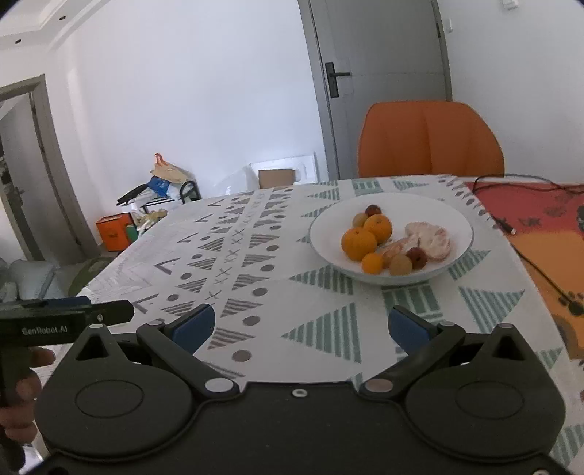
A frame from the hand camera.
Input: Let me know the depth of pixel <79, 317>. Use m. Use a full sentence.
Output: From where the picture was taken, pixel <79, 317> is about 0.143 meters away.
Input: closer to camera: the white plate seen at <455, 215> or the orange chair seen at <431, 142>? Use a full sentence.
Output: For the white plate seen at <455, 215> versus the orange chair seen at <431, 142>, closer to the camera is the white plate.
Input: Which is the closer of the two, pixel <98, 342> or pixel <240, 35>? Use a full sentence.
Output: Pixel <98, 342> and pixel <240, 35> differ in depth, and the closer of them is pixel <98, 342>.
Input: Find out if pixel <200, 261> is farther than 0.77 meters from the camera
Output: No
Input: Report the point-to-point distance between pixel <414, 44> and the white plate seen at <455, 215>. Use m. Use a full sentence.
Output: The vector from pixel <414, 44> to the white plate seen at <455, 215> has a length of 1.595 meters.
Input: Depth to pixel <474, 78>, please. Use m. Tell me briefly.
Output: The distance from the camera to pixel <474, 78> is 1.022 meters.
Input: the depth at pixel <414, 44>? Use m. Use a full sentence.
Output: Judging by eye, pixel <414, 44> is 1.258 meters from the camera.
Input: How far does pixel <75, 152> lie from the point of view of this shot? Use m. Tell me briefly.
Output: Pixel <75, 152> has a depth from the camera of 1.864 meters.
